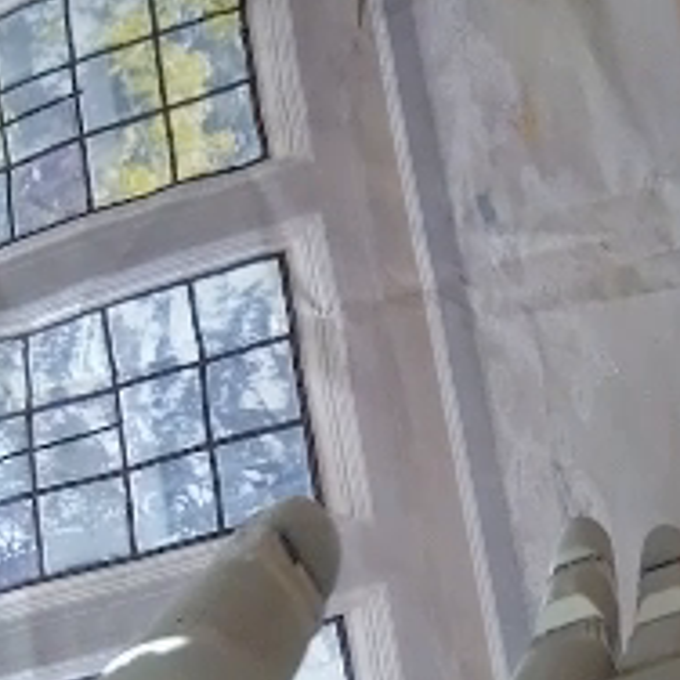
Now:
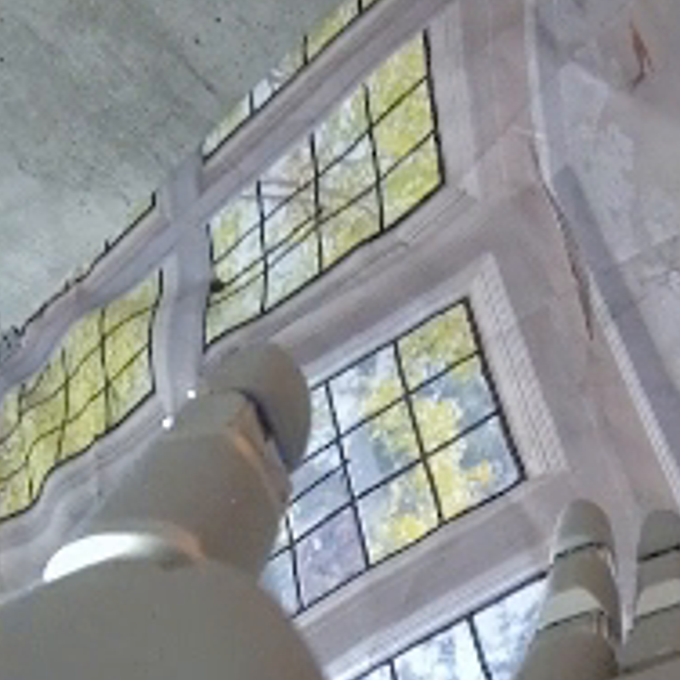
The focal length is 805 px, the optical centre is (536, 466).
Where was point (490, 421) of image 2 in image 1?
[240, 88]
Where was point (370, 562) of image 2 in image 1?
[93, 206]
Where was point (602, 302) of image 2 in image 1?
out of view
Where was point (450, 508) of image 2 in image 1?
[185, 169]
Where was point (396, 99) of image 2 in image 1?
out of view
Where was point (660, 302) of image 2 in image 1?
[435, 9]
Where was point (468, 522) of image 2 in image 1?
[202, 188]
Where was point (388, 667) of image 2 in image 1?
[100, 315]
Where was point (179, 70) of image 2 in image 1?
out of view
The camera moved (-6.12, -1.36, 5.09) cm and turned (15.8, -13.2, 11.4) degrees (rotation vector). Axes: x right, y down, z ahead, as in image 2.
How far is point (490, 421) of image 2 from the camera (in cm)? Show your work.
Match in image 1: (240, 88)
Lens distortion: small, but non-square pixels can throw off triangulation
Depth: about 58.5 cm
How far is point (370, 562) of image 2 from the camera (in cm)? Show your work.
Match in image 1: (93, 206)
Lens distortion: small, but non-square pixels can throw off triangulation
Depth: about 59.1 cm
